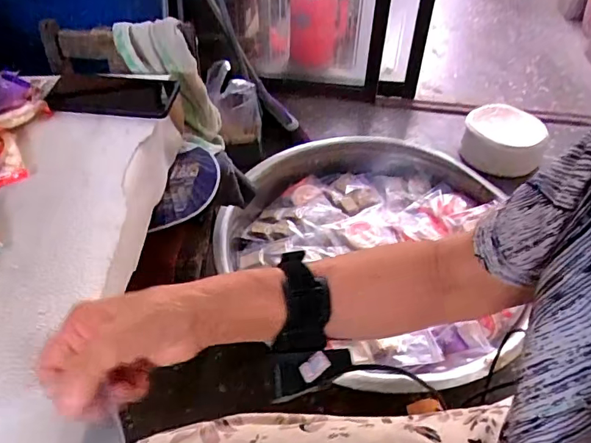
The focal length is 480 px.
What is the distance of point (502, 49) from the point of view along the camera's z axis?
1665mm

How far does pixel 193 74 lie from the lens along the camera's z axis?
0.773 meters

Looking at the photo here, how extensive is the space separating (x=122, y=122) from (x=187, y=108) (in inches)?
7.88

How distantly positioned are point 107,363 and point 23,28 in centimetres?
128.6

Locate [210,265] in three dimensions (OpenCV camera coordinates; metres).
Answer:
(-0.153, 0.079, 0.863)

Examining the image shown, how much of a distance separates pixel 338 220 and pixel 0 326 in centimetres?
71.1

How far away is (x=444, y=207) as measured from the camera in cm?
103.7

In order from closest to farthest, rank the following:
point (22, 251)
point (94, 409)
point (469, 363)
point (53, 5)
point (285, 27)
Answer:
point (94, 409)
point (22, 251)
point (469, 363)
point (53, 5)
point (285, 27)

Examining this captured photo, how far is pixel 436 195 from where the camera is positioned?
3.500ft

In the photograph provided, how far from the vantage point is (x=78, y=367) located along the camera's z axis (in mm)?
290

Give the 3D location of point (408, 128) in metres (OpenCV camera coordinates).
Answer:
(0.342, -0.281, 1.450)

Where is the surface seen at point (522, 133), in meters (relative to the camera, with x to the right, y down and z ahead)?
(0.590, -0.229, 1.247)

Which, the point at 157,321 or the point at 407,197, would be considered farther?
the point at 407,197

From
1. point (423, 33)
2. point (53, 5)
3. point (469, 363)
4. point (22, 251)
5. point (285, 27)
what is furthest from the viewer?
point (285, 27)

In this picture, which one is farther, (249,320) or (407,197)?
(407,197)

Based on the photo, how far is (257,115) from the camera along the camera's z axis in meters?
1.232

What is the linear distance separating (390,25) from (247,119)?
496 millimetres

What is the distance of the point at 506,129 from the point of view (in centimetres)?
126.1

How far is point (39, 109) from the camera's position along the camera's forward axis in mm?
587

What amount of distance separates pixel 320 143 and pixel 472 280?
798 mm

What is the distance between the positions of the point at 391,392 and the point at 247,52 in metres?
1.175

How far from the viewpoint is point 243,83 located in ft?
3.607
